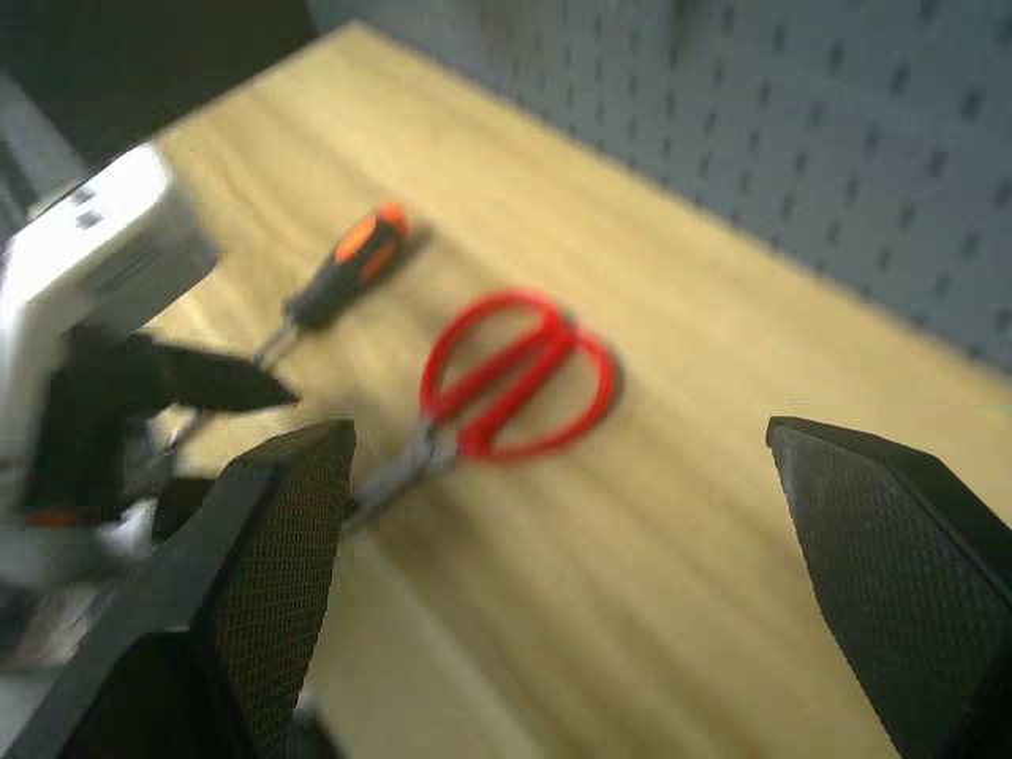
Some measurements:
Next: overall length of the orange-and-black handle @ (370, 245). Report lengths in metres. 0.095 m end to end.
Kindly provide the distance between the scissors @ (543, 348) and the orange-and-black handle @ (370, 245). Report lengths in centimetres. About 12.2 cm, straight-line.
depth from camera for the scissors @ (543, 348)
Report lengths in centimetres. It's 32.3 cm away.
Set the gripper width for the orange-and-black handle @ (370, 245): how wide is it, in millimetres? Looks like 27 mm.
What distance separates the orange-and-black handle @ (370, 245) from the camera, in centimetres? About 36.3 cm.
